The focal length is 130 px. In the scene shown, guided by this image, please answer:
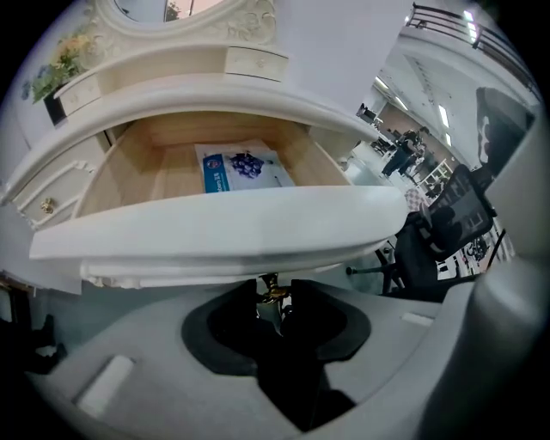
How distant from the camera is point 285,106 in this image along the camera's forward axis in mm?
139

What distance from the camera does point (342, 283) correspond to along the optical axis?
864mm

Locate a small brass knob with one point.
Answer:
[273, 293]

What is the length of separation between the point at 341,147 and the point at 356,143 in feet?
0.127

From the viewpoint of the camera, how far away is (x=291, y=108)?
143 mm

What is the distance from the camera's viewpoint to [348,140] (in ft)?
0.792

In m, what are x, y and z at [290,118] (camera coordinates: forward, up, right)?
(0.154, 0.138, 0.021)

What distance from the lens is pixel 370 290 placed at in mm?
896

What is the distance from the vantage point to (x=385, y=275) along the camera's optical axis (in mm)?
857

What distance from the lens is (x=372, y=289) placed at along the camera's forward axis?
0.909 metres

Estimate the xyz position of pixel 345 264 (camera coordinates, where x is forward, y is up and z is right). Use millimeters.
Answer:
(952, -383, 576)

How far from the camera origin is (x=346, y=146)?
10.20 inches
